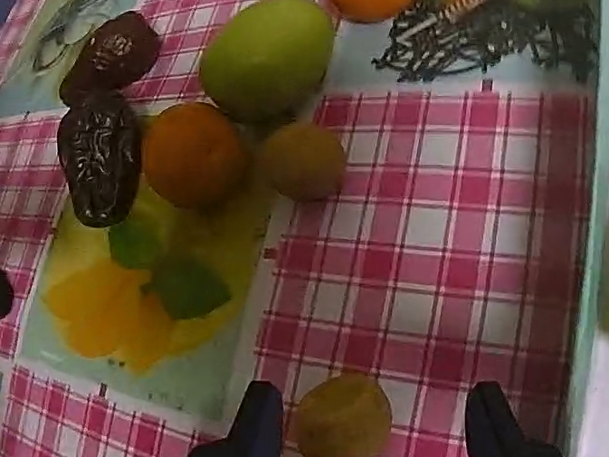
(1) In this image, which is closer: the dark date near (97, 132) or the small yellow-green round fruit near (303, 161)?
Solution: It looks like the small yellow-green round fruit is nearer.
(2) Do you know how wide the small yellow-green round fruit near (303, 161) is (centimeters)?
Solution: Somewhere near 2.6 cm.
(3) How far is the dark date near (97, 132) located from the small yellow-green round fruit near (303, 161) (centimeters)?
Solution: Approximately 9.3 cm.
